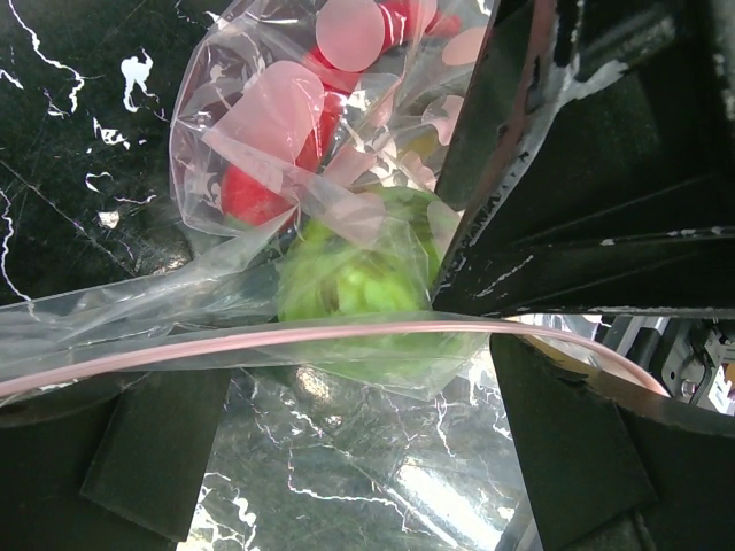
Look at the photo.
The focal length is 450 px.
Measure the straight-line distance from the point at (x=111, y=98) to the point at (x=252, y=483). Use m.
0.159
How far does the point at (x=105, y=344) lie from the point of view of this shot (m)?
0.158
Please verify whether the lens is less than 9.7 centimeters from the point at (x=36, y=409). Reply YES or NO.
YES
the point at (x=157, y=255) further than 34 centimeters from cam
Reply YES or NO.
NO
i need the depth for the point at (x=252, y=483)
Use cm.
18.4
